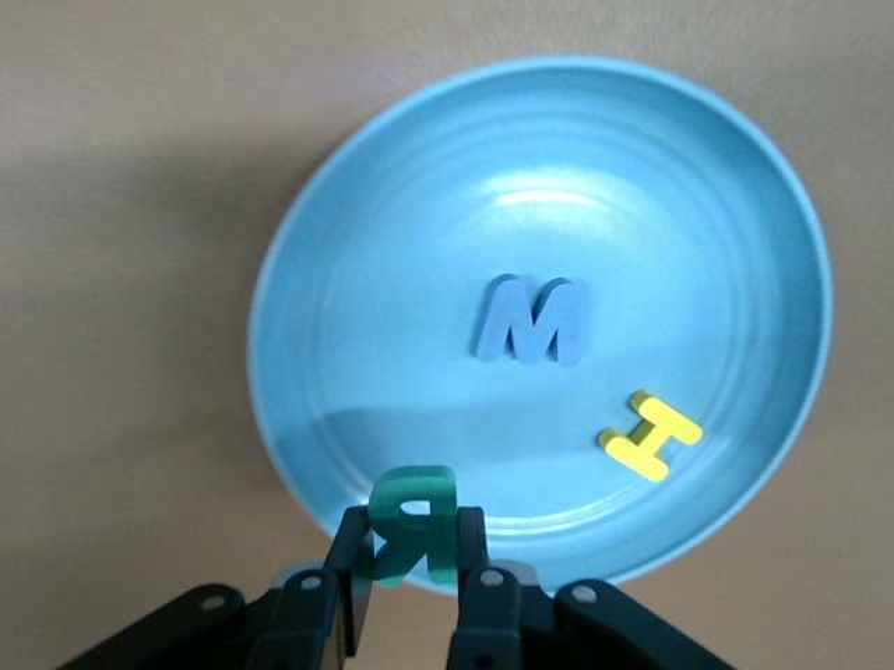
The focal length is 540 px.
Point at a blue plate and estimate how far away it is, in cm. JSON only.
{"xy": [601, 175], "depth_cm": 17.8}
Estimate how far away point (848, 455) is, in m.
0.23
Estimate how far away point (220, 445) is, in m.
0.21
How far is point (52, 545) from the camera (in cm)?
22.5
